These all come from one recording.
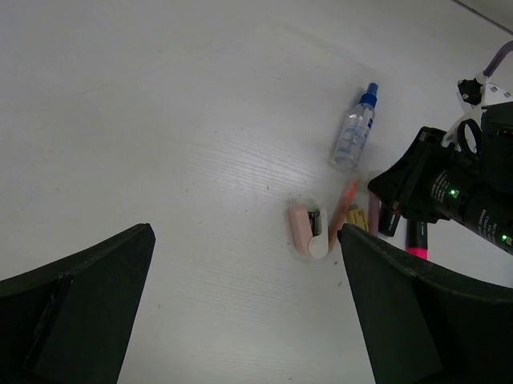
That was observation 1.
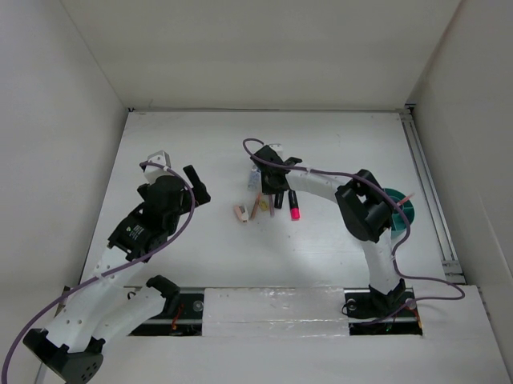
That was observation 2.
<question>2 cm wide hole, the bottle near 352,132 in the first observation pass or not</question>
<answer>no</answer>
